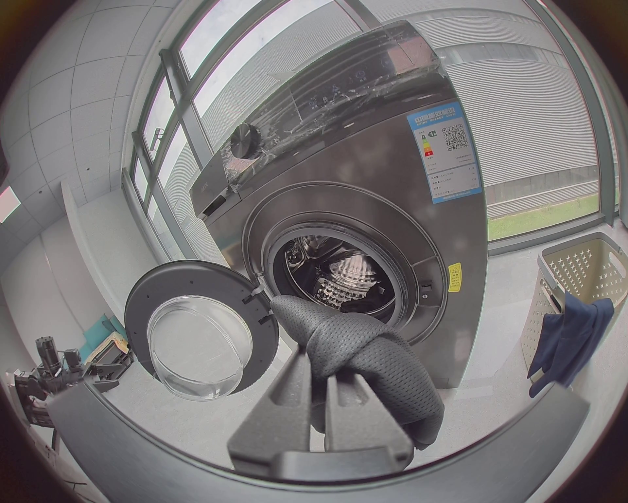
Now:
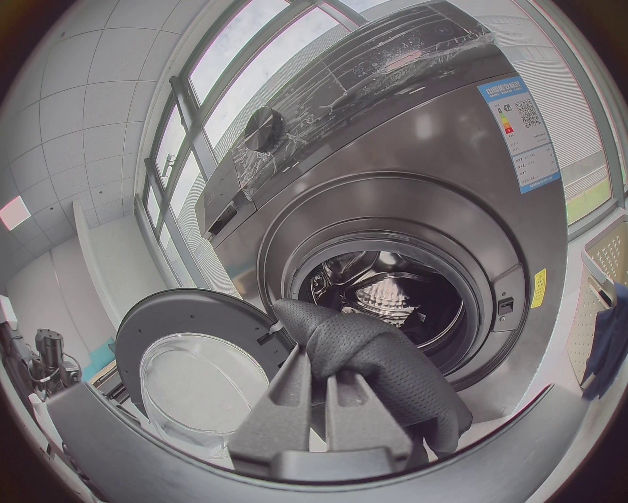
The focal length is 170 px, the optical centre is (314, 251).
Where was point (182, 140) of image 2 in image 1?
[171, 113]
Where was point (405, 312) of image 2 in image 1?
[367, 286]
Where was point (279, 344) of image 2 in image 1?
[259, 303]
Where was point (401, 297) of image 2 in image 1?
[370, 272]
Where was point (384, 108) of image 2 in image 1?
[331, 135]
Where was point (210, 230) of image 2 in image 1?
[204, 212]
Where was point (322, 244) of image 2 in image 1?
[289, 228]
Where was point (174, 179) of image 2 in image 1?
[162, 153]
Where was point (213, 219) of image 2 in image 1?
[207, 204]
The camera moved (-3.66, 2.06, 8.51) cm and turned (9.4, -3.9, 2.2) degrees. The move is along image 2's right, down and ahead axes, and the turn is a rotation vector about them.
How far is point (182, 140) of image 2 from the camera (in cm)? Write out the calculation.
Same point in image 1: (171, 113)
Lens distortion: too large to triangulate
Depth ~ 133.3 cm
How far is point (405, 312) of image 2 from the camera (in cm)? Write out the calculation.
Same point in image 1: (367, 286)
Lens distortion: too large to triangulate
Depth ~ 49.8 cm
